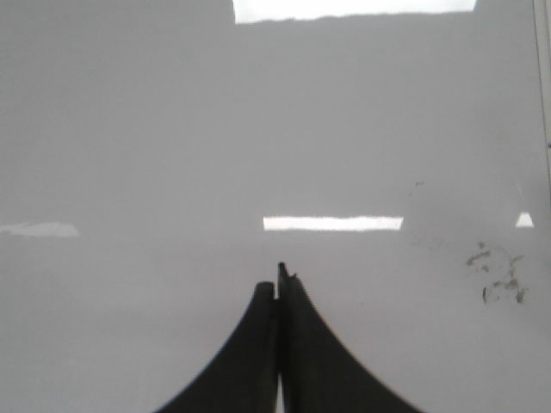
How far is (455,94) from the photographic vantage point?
41.3 cm

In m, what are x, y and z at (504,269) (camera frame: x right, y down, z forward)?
(0.214, 0.068, 0.395)

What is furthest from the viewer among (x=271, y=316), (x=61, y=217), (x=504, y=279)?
(x=61, y=217)

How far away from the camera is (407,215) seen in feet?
1.324

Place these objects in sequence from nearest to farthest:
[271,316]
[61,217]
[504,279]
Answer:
[271,316], [504,279], [61,217]

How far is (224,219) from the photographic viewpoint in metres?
0.413

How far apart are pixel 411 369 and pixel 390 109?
0.244 m

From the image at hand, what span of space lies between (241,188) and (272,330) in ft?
1.085

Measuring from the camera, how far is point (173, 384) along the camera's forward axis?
1.319 feet

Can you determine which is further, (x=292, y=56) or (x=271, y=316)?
(x=292, y=56)

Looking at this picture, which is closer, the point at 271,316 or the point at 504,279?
the point at 271,316

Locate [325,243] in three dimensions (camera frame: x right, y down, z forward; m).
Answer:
(0.051, 0.045, 0.405)

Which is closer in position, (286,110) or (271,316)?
(271,316)

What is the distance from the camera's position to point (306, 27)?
1.400ft

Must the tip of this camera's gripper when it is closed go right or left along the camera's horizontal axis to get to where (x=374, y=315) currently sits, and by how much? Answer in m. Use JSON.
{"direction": "right", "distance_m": 0.091}

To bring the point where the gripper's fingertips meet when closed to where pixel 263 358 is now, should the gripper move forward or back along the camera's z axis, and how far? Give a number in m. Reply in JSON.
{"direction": "back", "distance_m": 0.040}

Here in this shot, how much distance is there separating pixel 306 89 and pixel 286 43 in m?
0.051

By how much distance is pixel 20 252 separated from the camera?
420mm

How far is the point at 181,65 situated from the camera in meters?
0.430

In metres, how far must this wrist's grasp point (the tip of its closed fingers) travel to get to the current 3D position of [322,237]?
0.293

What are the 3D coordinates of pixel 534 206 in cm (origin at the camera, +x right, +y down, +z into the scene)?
(24.4, 0.9, 39.9)

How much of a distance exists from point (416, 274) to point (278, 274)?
0.129m

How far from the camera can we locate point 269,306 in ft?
0.316

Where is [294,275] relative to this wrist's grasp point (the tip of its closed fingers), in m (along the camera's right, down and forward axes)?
(0.017, 0.043, 0.286)

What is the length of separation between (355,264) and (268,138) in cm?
14.8

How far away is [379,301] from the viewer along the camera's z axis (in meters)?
0.397

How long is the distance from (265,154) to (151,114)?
0.401 ft
